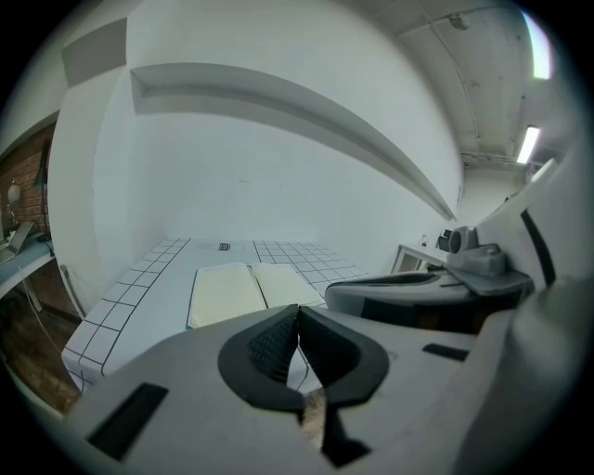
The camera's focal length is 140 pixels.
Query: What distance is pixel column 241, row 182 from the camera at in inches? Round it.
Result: Looking through the camera, pixel column 241, row 182 is about 23 inches away.
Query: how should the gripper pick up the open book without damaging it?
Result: close it gently first, then grip it by the spine or both covers so the pages don't crease.
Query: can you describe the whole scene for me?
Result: a gripper with black fingers is facing a white table with a black grid pattern along its sides, and an open book with blank cream pages lies on it. there's a plain white wall with a long recess behind, another grey and black device on the right, and ceiling lights at the top right. on the far left you can see part of a brick wall and another desk.
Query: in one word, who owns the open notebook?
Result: unknown
